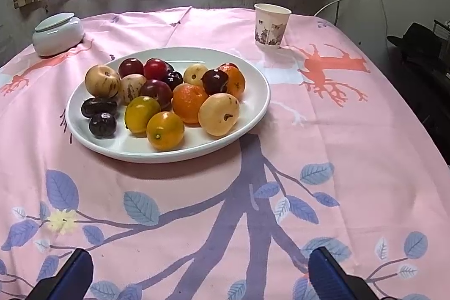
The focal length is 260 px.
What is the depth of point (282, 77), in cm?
37.0
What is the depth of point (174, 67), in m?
0.38
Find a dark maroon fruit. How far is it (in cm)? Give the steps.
Position in the image: (216, 78)
Edge pixels: (203, 84), (228, 79)
Size in pixels = √((228 − 203)² + (84 − 79)²) = 25 px
True size ≈ 2.9 cm
Depth = focal length × true size / size in pixels = 260 × 2.9 / 25 = 30.2 cm
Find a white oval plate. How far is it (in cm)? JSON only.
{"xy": [195, 149], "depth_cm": 22.9}
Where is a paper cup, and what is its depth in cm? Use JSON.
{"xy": [272, 17], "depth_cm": 40.2}
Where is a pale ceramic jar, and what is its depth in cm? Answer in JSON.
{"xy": [58, 32], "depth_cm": 47.7}
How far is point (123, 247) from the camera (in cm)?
20.4
